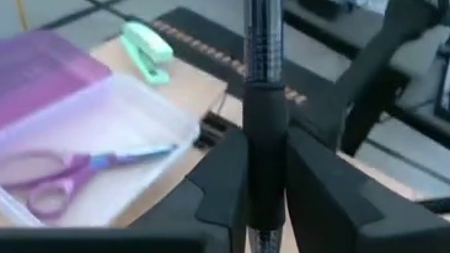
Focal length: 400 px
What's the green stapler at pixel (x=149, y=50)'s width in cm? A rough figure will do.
6

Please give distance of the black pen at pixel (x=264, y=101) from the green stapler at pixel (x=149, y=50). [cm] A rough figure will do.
49

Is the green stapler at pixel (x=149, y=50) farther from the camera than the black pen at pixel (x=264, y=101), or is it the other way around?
green stapler

